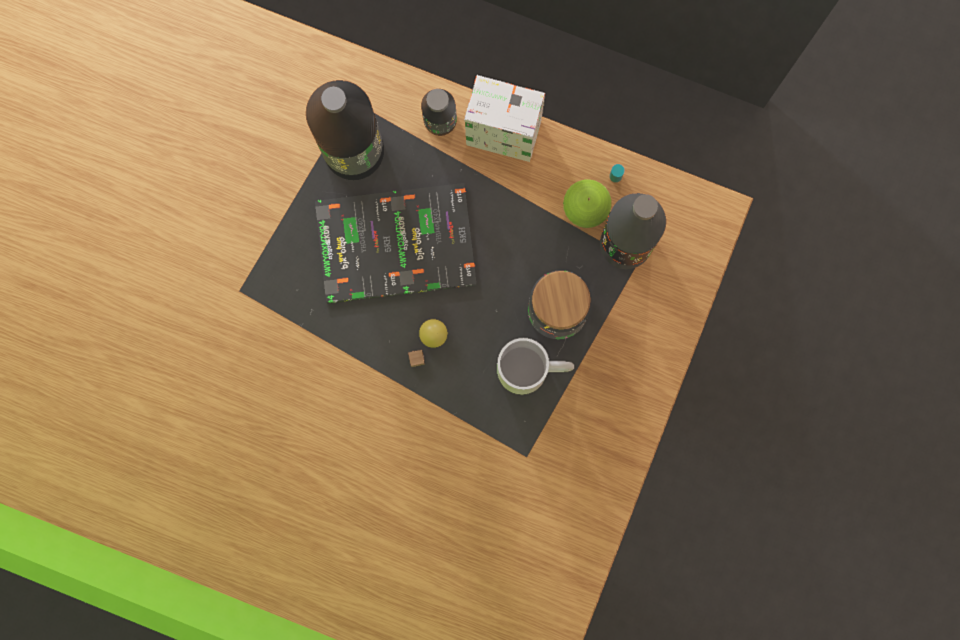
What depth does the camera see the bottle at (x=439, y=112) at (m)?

2.29 meters.

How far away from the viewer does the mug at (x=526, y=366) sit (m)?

2.35 meters.

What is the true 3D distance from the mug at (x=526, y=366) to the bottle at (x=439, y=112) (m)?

0.38 meters.

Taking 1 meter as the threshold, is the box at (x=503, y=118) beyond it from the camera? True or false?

True.

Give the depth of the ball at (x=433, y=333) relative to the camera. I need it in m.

2.32 meters.

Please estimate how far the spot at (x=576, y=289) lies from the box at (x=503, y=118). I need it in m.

0.25 meters.

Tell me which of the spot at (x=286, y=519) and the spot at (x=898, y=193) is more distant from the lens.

The spot at (x=898, y=193).

